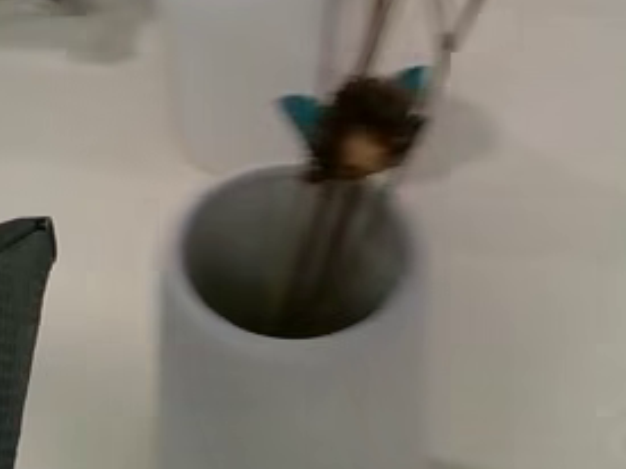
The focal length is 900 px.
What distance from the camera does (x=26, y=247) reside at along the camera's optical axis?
0.09 m

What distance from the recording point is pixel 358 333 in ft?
0.60

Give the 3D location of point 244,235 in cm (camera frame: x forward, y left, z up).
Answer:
(21.5, 1.6, 0.0)

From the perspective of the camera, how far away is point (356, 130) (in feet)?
0.59

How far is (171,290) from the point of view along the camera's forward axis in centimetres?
18.9

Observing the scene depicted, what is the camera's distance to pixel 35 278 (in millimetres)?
97

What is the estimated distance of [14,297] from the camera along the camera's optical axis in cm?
9.0

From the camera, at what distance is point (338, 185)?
0.19 m

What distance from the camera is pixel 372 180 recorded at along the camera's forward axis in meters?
0.19

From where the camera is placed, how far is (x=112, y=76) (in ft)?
1.41
